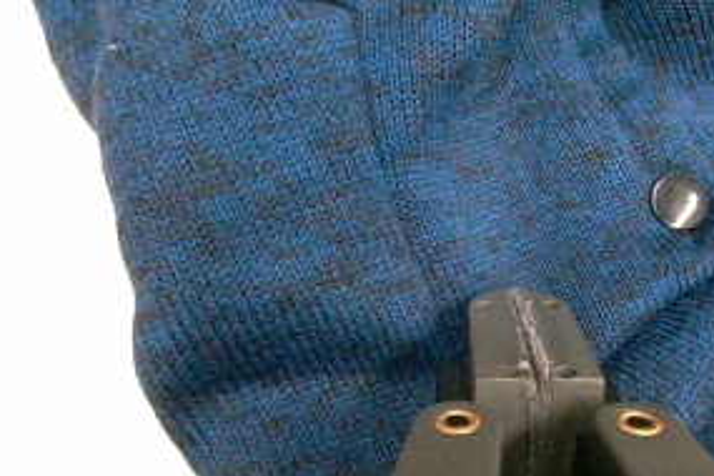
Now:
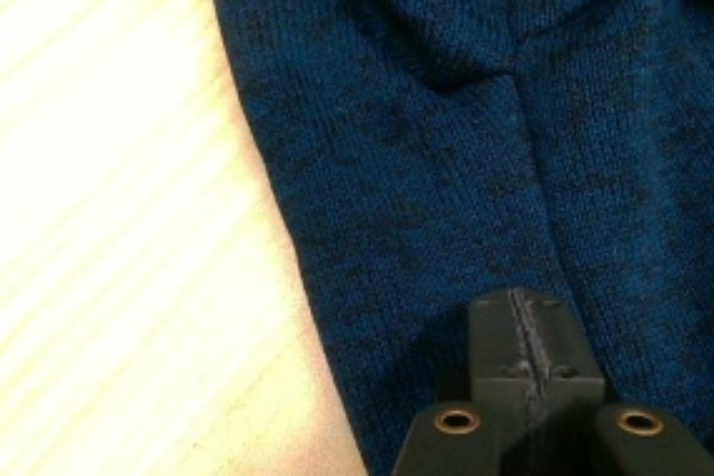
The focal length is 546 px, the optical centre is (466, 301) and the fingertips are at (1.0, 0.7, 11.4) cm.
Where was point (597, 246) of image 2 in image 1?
[444, 220]
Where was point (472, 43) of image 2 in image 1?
out of view
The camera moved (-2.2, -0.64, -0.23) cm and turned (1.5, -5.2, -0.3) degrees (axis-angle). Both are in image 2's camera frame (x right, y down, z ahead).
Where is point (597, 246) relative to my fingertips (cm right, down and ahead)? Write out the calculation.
In image 1: (444, 220)
Lens distortion: small
Without the rotation = (444, 220) rotated by (-1.5, 5.2, 0.3) degrees = (494, 235)
Parallax in x = 494 - 597 = -103 px
Pixels from centre = 494 - 466 = 28 px
Depth = (focal length * move right - pixels from centre * move ahead) / parallax = (546 * (-2.2) - 28 * (-0.23)) / (-103) = (-1201.2 - (-6.44)) / (-103) = -1194.76 / (-103) = 11.6 cm
Right of the camera = (x - centre x) * depth / focal length = (597 - 466) * 11.6 / 546 = 2.8 cm
Down from the camera = (y - centre y) * depth / focal length = (246 - 301) * 11.6 / 546 = -1.2 cm
From the fingertips = (right, down, depth) - fingertips = (2.8, -1.2, 11.6) - (1.0, 0.7, 11.4) = (1.8, -1.9, 0.2) cm
Between the fingers? maybe
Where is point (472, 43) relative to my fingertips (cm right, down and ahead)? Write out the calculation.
In image 1: out of view, so can't triangulate
Estimated depth ~ 12.9 cm
Right of the camera = (x - centre x) * depth / focal length = (472 - 466) * 12.9 / 546 = 0.1 cm
Down from the camera = (y - centre y) * depth / focal length = (43 - 301) * 12.9 / 546 = -6.1 cm
From the fingertips = (right, down, depth) - fingertips = (0.1, -6.1, 12.9) - (1.0, 0.7, 11.4) = (-0.9, -6.8, 1.5) cm
Between the fingers? no
